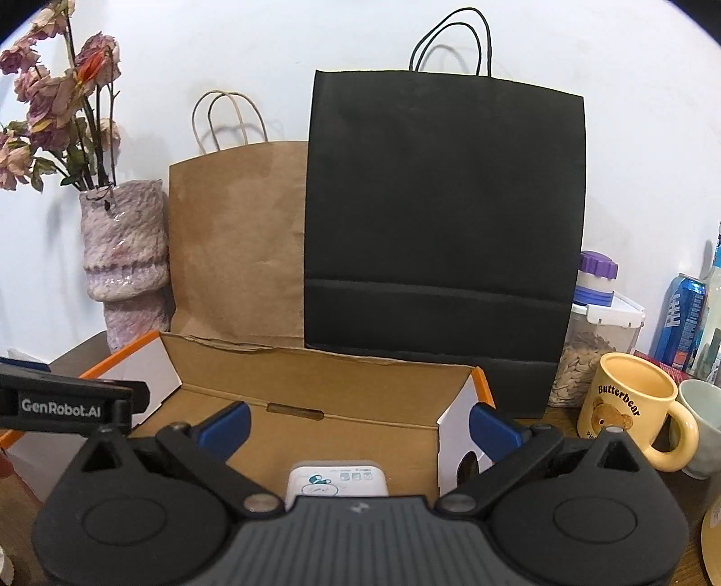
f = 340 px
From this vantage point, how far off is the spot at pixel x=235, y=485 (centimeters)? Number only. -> 6.0
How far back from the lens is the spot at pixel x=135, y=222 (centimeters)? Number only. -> 33.4
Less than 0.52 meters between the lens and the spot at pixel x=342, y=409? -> yes
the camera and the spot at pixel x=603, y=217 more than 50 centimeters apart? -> no
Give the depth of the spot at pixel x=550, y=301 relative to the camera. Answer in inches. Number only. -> 10.8
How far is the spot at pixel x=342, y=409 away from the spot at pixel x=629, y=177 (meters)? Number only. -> 0.472
